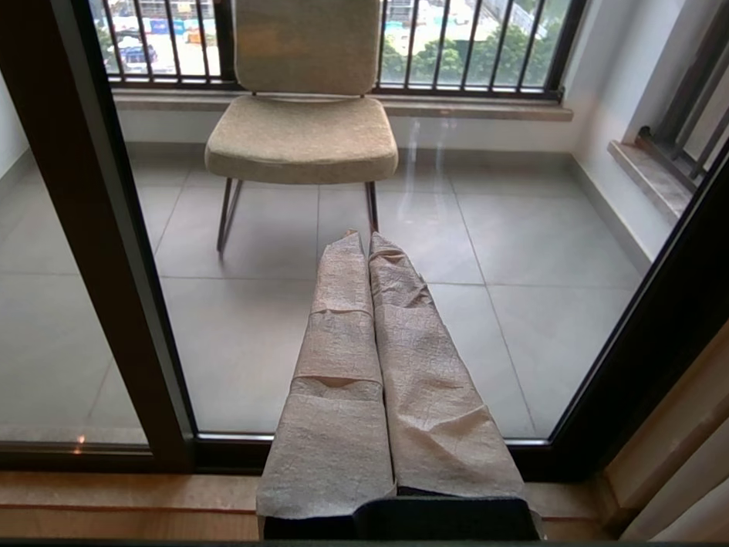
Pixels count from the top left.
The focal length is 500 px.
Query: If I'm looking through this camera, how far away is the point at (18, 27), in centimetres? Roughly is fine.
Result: 50 centimetres
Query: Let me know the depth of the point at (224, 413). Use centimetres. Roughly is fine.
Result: 119 centimetres
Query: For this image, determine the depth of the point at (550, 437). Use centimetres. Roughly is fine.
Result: 116 centimetres
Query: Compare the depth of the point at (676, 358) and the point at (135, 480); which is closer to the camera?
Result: The point at (676, 358)
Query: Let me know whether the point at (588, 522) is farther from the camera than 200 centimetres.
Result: No
